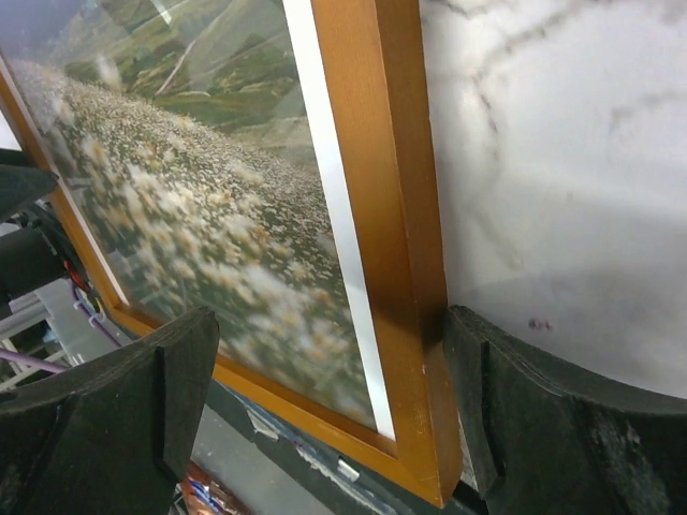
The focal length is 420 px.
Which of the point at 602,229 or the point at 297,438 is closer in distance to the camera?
the point at 602,229

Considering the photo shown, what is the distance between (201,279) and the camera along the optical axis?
247 millimetres

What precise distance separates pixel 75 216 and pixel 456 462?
326 millimetres

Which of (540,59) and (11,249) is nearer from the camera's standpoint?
(540,59)

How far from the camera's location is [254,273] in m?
0.206

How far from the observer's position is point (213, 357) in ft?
0.454

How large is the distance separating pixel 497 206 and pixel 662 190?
0.039m

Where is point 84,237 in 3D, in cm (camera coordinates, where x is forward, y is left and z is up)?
(33.7, 21.2, 1.8)

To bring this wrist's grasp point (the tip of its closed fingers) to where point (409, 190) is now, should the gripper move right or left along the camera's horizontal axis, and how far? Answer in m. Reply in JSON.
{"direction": "right", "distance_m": 0.024}

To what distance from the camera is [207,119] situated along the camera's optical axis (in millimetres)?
175

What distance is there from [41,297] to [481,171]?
777 millimetres

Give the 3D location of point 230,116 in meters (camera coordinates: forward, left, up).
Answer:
(0.165, 0.046, 0.056)

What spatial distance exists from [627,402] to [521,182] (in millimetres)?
66

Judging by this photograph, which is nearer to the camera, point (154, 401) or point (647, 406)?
point (647, 406)

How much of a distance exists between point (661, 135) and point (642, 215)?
1.9 centimetres

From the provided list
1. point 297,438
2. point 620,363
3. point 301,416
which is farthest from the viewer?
point 297,438

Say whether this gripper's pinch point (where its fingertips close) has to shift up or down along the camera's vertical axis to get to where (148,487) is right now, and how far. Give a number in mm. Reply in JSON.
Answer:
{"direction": "down", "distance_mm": 32}

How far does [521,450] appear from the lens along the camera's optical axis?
0.083 m

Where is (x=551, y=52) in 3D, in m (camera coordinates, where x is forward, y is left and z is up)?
(0.095, -0.047, 0.047)

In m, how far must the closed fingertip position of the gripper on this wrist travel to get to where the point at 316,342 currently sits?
0.055

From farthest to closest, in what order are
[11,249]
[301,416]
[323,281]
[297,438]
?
[11,249] > [297,438] > [301,416] > [323,281]

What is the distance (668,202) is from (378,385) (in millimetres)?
124

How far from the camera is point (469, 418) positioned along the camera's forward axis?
0.118 metres

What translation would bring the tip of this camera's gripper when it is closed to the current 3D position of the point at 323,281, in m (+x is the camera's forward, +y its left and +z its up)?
(0.026, 0.003, 0.011)

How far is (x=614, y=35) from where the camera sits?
0.087m

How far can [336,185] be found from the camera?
0.140 m

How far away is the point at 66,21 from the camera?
0.209m
